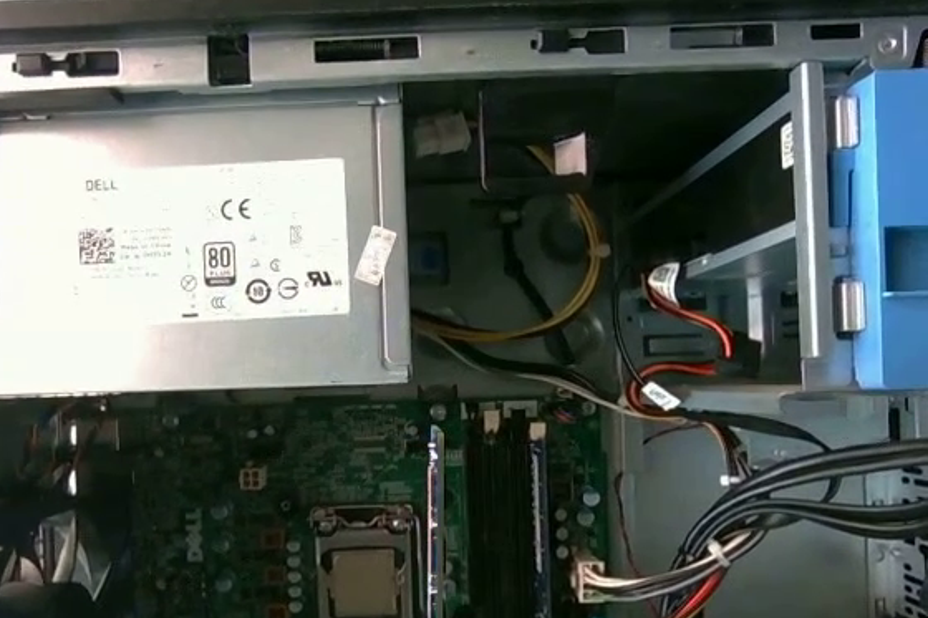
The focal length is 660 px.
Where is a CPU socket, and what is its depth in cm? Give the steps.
Pixel: (367, 542)
Edges: (317, 573), (413, 573)
Apparent size = 413 − 317 = 96 px
Real size ≈ 4.6 cm
Distance from the camera = focal length × real size / apparent size = 660 × 4.6 / 96 = 31.6 cm
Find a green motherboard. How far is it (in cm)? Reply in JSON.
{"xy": [277, 529], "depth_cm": 31.8}
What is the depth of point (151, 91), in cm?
17.2
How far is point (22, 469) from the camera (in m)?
0.238
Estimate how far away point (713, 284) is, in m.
0.271
